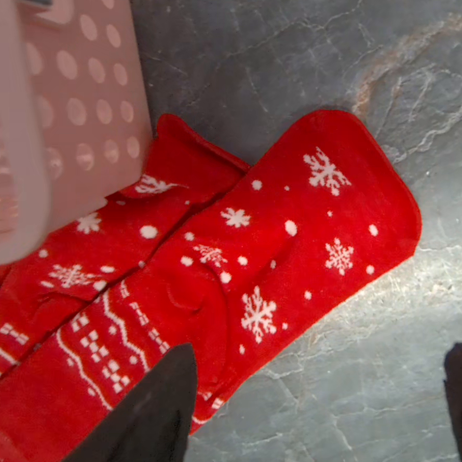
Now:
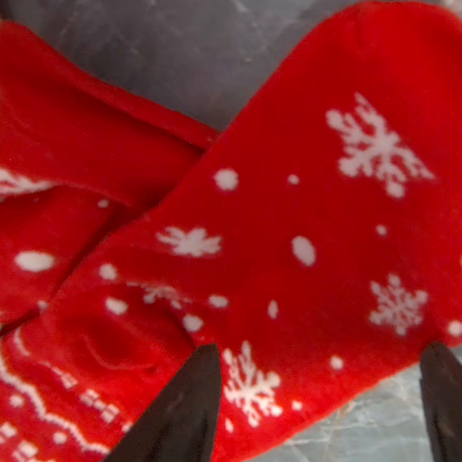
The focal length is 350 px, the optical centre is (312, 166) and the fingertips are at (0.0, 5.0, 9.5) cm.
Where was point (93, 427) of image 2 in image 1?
[153, 355]
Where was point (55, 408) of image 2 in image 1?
[134, 338]
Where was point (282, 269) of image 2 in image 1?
[279, 238]
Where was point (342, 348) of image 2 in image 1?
[310, 285]
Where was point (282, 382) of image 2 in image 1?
[277, 307]
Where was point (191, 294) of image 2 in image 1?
[228, 256]
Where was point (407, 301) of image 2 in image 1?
[344, 253]
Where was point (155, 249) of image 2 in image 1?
[217, 222]
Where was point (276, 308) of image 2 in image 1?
[275, 263]
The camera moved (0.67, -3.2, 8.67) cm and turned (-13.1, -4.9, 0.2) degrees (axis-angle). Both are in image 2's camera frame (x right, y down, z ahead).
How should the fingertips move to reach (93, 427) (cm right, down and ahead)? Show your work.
In image 1: (153, 355)
Lens distortion: small
With the camera's turn undone = (153, 355) rotated by (13.1, 4.9, -0.2) degrees = (200, 258)
Shift in y = 258 - 427 = -169 px
Pixels from centre = 258 - 166 = 92 px
Depth = (focal length · move down - pixels from centre · move ahead) / shift = (350 · (-3.2) - 92 · 8.67) / (-169) = (-1120 - 797.64) / (-169) = -1917.64 / (-169) = 11.3 cm
Right of the camera ≈ -7.1 cm
Down from the camera ≈ 7.9 cm
Offset = (right, down, depth) - fingertips = (-7.1, 7.9, 11.3) - (0.0, 5.0, 9.5) = (-7.1, 2.9, 1.8) cm
Between the fingers? no
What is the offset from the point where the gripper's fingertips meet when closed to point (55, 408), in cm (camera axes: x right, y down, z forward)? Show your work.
In image 1: (134, 338)
Lens distortion: small
With the camera's turn undone = (134, 338) rotated by (13.1, 4.9, -0.2) degrees = (183, 243)
Shift in y = 243 - 408 = -165 px
Pixels from centre = 243 - 166 = 77 px
Depth = (focal length · move down - pixels from centre · move ahead) / shift = (350 · (-3.2) - 77 · 8.67) / (-165) = (-1120 - 667.59) / (-165) = -1787.59 / (-165) = 10.8 cm
Right of the camera ≈ -8.0 cm
Down from the camera ≈ 7.0 cm
Offset = (right, down, depth) - fingertips = (-8.0, 7.0, 10.8) - (0.0, 5.0, 9.5) = (-8.0, 2.0, 1.3) cm
Between the fingers? no
